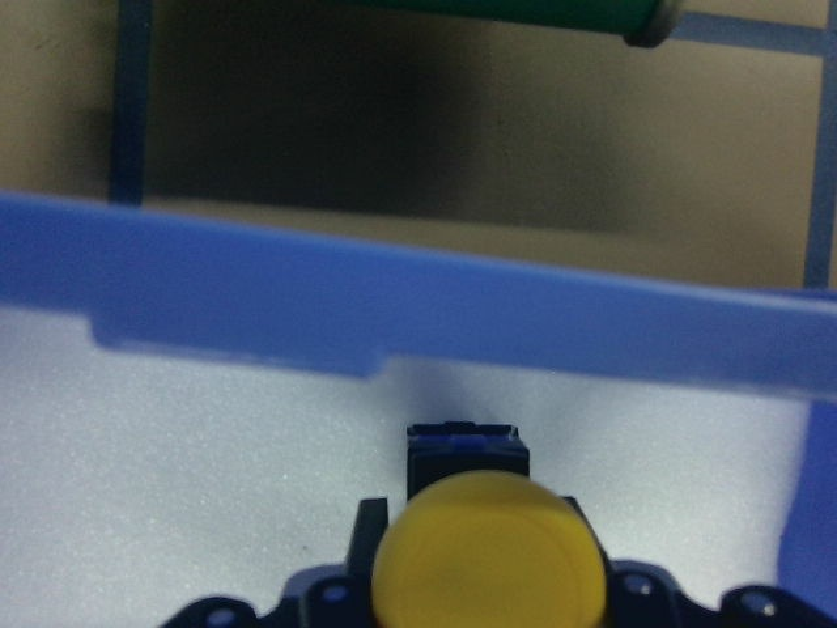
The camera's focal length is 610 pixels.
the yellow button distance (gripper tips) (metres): 0.052
